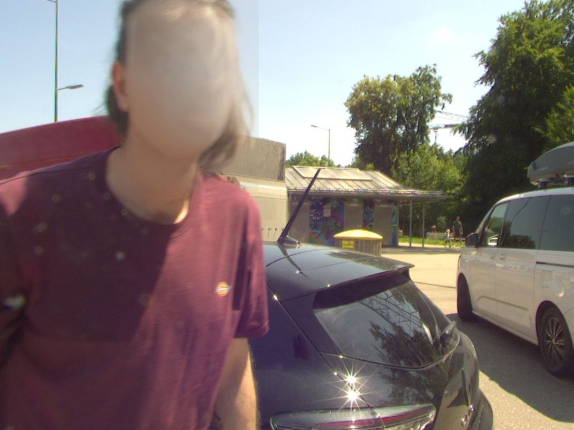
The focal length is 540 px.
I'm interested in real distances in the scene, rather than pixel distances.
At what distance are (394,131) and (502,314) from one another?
192 feet

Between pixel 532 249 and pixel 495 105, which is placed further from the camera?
pixel 495 105

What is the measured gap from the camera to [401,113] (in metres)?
63.4

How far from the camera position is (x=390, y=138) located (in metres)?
65.2

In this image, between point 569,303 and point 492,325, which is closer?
point 569,303

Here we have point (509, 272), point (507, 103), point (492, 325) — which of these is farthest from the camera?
point (507, 103)

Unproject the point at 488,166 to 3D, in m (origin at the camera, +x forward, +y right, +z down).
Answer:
(50.06, 18.54, -4.25)

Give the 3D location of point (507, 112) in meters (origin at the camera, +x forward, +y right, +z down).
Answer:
(49.98, 20.25, -9.05)

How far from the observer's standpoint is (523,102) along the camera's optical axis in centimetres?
4960

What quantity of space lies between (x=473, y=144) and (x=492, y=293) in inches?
2016

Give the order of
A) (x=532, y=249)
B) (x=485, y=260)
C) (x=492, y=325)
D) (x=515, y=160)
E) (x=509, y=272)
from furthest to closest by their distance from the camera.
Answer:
(x=515, y=160) → (x=492, y=325) → (x=485, y=260) → (x=509, y=272) → (x=532, y=249)

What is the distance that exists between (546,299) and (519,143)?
4873 cm

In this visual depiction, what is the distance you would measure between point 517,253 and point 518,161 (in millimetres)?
46132

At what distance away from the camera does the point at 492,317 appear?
7230 millimetres

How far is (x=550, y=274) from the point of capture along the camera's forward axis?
550 cm

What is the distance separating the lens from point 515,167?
49.2 m

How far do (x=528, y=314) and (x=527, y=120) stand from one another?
5097 cm

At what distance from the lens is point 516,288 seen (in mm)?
6283

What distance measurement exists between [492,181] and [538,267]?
48.7m

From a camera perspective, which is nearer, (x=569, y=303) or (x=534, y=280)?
(x=569, y=303)

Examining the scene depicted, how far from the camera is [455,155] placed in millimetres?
55834

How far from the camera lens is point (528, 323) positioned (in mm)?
6087

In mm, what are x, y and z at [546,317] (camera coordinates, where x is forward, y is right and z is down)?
(5618, 2688, 1020)
